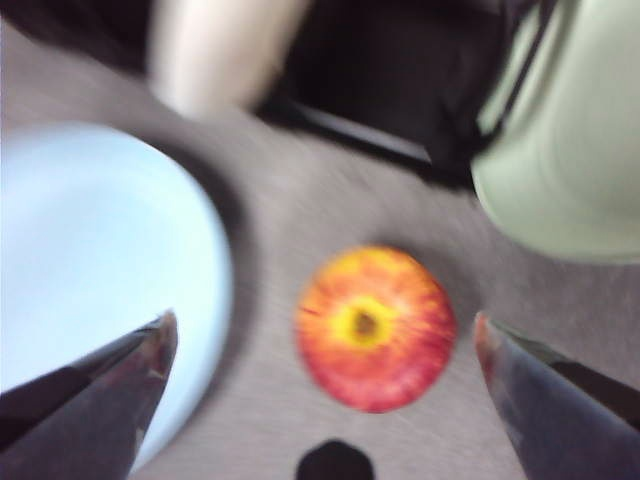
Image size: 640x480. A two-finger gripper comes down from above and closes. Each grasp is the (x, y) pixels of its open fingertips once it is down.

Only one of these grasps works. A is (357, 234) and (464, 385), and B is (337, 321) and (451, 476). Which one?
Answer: A

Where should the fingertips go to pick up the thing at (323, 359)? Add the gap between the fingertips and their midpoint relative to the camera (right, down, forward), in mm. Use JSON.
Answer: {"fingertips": [[304, 396], [443, 263]], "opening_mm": 89, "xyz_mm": [22, 42, 210]}

